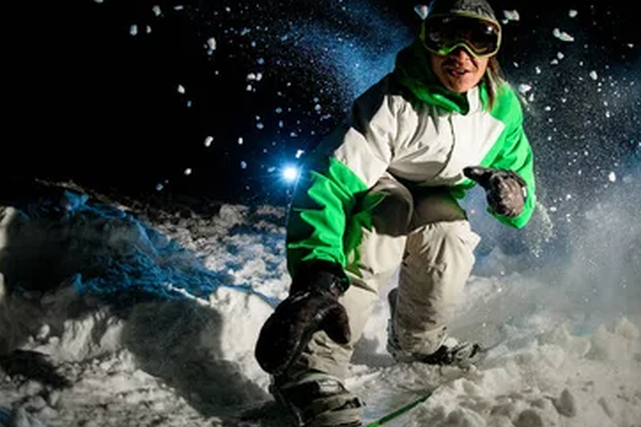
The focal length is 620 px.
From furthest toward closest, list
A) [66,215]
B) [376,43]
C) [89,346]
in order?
[376,43], [66,215], [89,346]

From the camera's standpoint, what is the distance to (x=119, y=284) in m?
3.29

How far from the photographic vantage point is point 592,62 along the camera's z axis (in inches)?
252

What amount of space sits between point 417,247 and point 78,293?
66.0 inches

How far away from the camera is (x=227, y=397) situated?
2883mm

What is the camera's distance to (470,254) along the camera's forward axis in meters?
3.11

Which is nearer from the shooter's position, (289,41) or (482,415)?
(482,415)

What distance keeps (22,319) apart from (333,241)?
1.59 m

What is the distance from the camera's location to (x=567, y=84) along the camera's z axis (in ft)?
20.6

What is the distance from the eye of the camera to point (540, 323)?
365cm

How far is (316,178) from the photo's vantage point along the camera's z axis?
2.67 meters

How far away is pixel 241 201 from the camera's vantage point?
595cm

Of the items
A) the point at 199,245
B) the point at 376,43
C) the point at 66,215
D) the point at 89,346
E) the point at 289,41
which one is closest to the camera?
the point at 89,346

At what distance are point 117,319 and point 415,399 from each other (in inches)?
56.9

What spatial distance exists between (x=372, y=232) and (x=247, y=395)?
0.94m

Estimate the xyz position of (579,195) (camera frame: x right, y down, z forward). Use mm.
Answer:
(2176, -148, 5050)

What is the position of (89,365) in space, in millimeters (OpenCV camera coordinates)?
(-1007, 664, 2858)

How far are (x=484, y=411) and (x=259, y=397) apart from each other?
101cm

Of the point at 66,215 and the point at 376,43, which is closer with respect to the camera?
the point at 66,215

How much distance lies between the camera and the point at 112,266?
3471mm

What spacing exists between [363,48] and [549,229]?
10.5 ft

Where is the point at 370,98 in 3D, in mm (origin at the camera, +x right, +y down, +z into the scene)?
(236, -536, 2852)

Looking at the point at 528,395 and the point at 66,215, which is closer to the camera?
the point at 528,395
